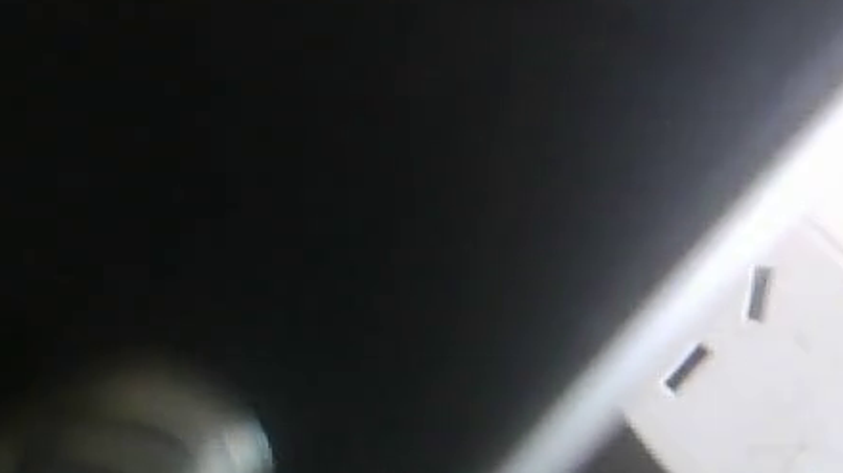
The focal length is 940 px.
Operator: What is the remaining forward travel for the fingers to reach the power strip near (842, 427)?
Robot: 1.9 centimetres
